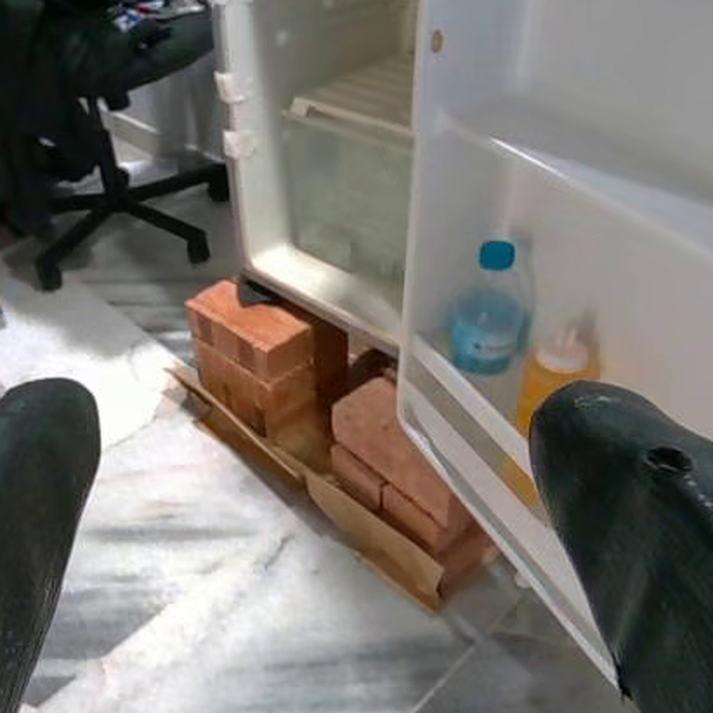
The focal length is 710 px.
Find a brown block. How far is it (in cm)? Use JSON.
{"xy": [358, 477], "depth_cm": 91.5}
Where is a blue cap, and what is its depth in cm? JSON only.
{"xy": [497, 252], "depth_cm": 58.1}
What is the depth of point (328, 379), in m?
1.107
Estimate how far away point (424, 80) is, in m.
0.524
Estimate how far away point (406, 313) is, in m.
0.659
